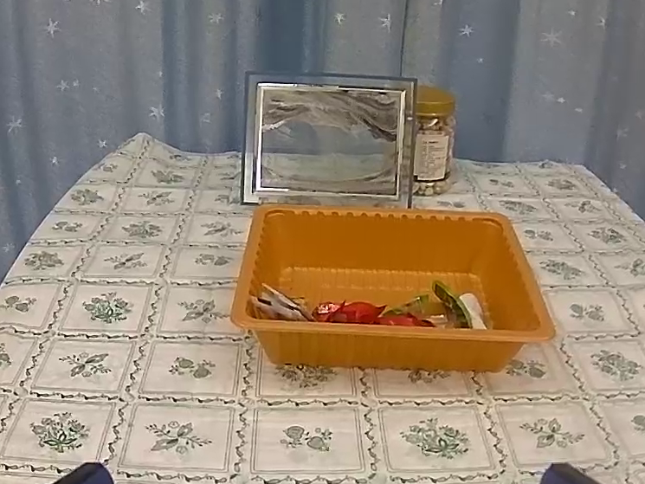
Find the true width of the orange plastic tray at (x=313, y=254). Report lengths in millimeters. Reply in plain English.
The breadth of the orange plastic tray at (x=313, y=254) is about 270 mm.
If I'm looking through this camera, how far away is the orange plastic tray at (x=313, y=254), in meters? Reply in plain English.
Along the camera's viewing axis, the orange plastic tray at (x=313, y=254) is 0.688 m out.
